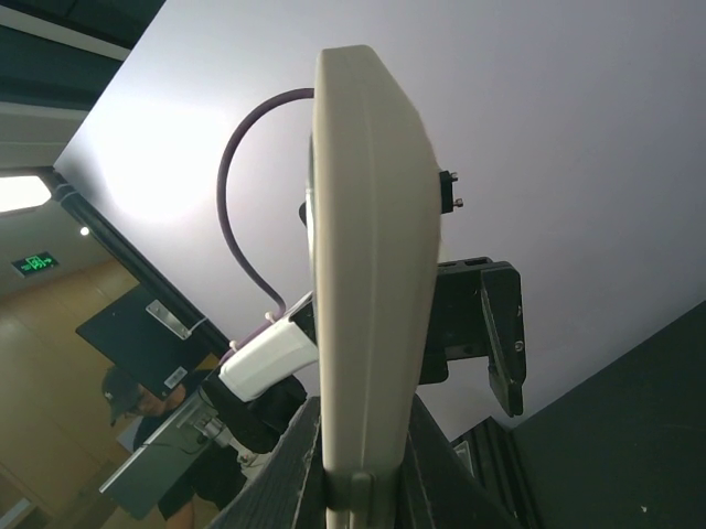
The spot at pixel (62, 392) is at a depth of 133.8 in.
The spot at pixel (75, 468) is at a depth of 129.3 in.
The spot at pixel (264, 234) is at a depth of 30.9 in.
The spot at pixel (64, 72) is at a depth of 96.5 in.
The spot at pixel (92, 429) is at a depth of 134.6 in.
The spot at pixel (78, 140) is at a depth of 31.6 in.
